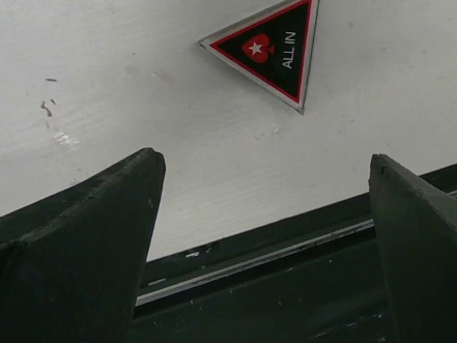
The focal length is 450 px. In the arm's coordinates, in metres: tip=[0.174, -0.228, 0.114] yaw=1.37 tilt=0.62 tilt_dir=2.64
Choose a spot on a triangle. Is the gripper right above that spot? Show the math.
Triangle: at (264, 45)
Where the gripper would land: (232, 87)
Gap right in the image ~ 0.017 m
Gap up in the image ~ 0.024 m
Image right, in the arm's axes = (cos(yaw), sin(yaw)) = (cos(1.37), sin(1.37)) = (0.199, 0.980)
Image up, in the arm's axes = (-sin(yaw), cos(yaw)) = (-0.980, 0.199)
Move = gap right * image right + gap up * image up = 0.017 * (0.199, 0.980) + 0.024 * (-0.980, 0.199) = (-0.020, 0.021) m
New position = tip + move = (0.174, -0.228) + (-0.020, 0.021) = (0.154, -0.207) m
Distance to move = sqrt((-0.020)**2 + 0.021**2) = 0.029 m
Lined up (within 0.02 m)? 0.029 >= 0.02, so no
